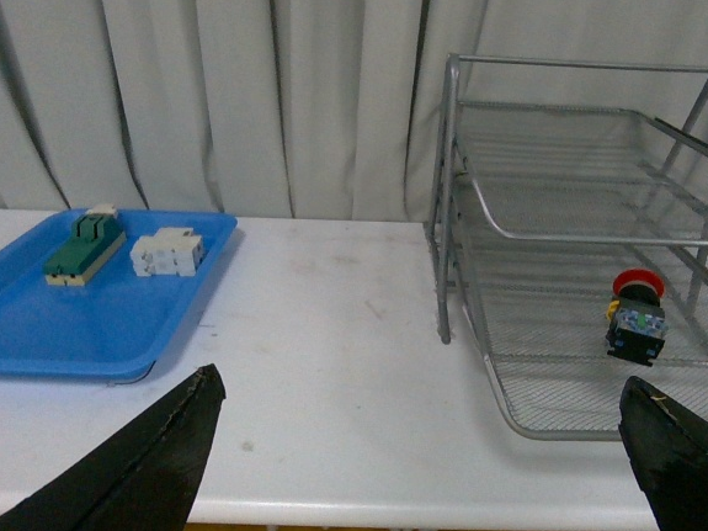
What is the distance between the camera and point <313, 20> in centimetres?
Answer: 58.7
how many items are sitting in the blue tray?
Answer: two items
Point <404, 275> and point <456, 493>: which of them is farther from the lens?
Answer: point <404, 275>
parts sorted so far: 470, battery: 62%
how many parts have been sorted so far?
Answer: 470 parts
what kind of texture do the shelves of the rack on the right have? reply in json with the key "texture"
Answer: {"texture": "wire mesh"}
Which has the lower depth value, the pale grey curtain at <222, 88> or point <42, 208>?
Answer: pale grey curtain at <222, 88>
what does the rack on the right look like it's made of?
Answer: it looks like it's made of silver metal wire.
